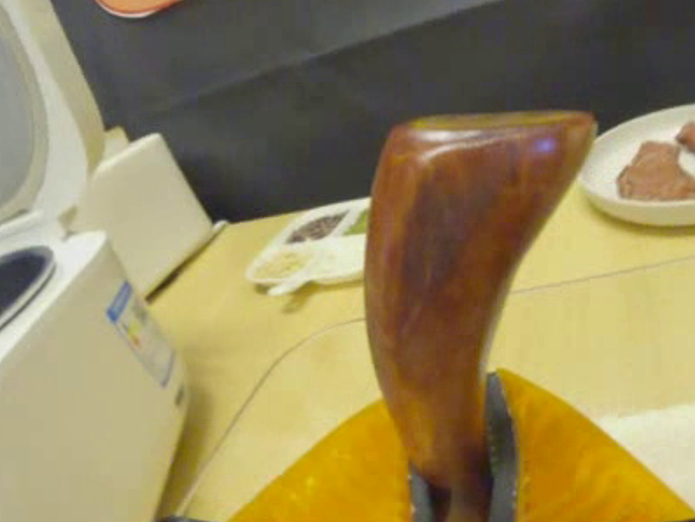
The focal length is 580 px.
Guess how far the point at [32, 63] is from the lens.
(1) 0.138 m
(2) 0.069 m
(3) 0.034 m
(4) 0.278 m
(4)
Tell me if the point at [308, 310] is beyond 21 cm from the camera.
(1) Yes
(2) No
(1)
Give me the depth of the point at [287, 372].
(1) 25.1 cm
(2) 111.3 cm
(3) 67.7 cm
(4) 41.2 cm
(4)
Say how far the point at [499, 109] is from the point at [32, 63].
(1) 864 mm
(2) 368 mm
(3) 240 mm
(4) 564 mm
(4)
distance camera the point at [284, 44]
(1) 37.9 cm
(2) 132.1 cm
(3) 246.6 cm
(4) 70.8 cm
(4)
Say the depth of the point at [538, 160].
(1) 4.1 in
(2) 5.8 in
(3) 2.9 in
(3)
